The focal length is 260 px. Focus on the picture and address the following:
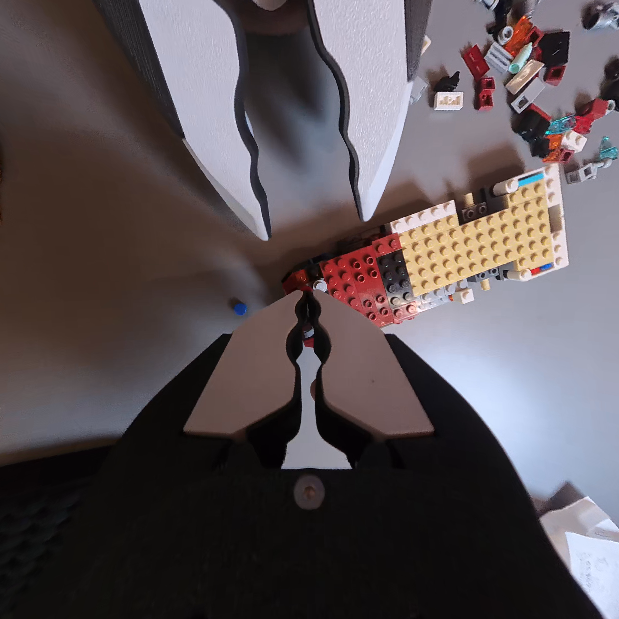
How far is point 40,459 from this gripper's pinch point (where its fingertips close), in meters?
0.22

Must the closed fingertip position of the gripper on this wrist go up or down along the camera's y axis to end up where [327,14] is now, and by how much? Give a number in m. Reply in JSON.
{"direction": "up", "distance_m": 0.082}

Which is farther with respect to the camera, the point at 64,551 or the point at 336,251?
the point at 336,251

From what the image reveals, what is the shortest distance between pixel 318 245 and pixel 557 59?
0.598 ft

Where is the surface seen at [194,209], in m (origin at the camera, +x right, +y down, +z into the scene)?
(-0.070, -0.061, 0.159)

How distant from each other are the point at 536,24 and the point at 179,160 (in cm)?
22.8

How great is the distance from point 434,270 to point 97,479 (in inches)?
6.72

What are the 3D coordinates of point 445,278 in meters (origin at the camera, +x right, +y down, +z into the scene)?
(0.085, -0.019, 0.163)

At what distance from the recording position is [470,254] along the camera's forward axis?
0.16m

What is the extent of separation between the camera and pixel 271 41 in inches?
5.70

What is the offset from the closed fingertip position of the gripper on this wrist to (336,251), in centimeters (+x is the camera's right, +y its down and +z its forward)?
(1.8, -3.0, 2.7)

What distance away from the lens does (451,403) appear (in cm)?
7.1

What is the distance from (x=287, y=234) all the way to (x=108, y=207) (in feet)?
0.35

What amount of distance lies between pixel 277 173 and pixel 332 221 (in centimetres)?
4.4

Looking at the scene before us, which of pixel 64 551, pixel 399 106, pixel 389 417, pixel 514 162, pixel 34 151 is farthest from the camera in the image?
pixel 514 162

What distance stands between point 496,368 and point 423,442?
0.604 feet

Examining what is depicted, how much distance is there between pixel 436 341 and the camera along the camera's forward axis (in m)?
0.19

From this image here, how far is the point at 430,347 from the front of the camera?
0.19 meters

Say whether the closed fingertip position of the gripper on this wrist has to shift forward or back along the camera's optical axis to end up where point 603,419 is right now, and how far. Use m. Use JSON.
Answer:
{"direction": "forward", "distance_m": 0.078}

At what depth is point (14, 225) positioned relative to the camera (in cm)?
15.1

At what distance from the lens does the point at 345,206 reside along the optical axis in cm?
16.7

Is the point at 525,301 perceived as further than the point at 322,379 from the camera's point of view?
Yes

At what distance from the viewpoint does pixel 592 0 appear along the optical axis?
0.15 m

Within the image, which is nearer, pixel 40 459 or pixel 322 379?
pixel 322 379

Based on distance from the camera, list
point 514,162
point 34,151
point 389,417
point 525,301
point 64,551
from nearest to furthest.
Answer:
point 64,551
point 389,417
point 34,151
point 514,162
point 525,301

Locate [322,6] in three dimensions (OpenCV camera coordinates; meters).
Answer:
(0.004, -0.092, 0.078)

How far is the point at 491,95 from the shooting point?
0.16 metres
